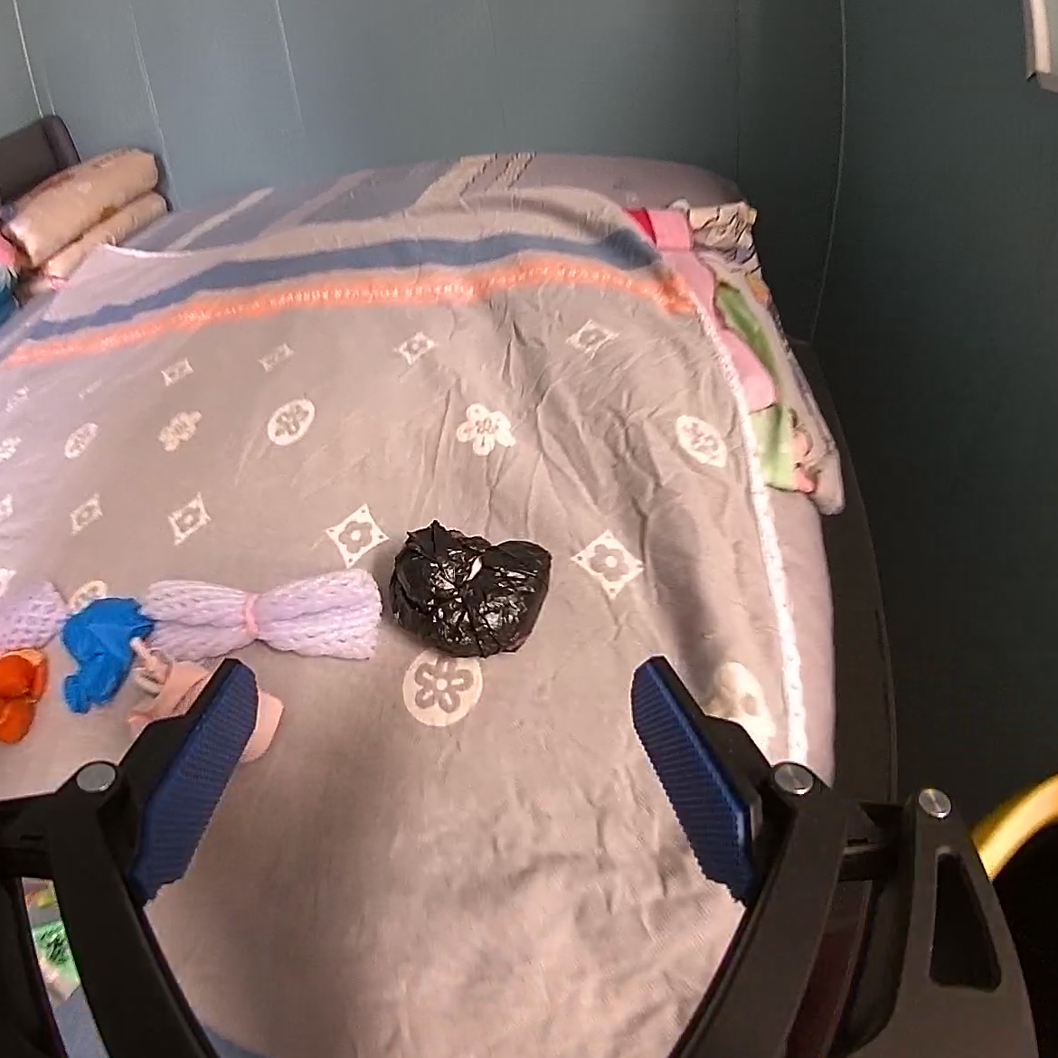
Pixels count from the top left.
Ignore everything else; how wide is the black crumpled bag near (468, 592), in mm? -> 81 mm
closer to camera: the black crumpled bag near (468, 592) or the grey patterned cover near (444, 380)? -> the black crumpled bag
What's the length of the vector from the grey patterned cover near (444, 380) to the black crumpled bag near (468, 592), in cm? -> 22.3 cm
